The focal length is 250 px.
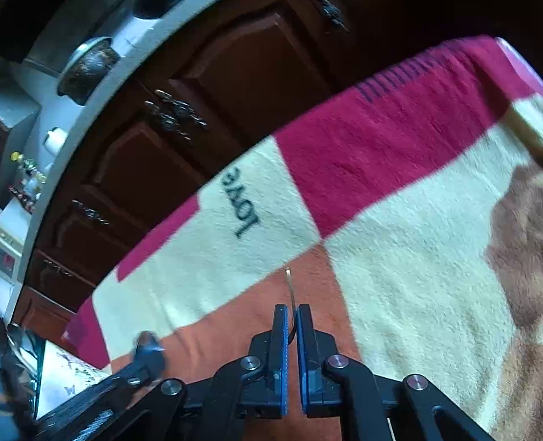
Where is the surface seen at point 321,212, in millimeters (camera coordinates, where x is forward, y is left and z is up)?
(176, -35, 6)

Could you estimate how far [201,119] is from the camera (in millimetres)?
551

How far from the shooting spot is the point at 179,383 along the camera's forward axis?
65 millimetres

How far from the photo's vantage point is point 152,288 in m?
0.244

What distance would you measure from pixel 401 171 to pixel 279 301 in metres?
0.125

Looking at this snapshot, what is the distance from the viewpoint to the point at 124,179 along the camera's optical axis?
0.611 m

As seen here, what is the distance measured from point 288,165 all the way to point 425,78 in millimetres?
135

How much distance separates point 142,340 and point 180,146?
521 mm

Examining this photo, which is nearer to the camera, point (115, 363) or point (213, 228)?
point (213, 228)

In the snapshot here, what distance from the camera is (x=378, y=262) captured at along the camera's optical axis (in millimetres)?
144

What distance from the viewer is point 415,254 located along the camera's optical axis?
0.132 metres

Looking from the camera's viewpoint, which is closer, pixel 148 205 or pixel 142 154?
pixel 142 154

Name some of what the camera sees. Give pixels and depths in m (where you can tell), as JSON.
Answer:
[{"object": "thin fork", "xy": [290, 286], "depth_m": 0.171}, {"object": "pale countertop", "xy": [156, 27]}, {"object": "blanket", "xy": [428, 244], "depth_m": 0.130}]

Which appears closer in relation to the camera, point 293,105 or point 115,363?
point 115,363

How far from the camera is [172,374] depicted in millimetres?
193

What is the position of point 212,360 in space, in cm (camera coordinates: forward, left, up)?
(17.7, 4.9, -11.0)

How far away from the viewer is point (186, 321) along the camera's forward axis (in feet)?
0.719

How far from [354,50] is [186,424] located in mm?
653
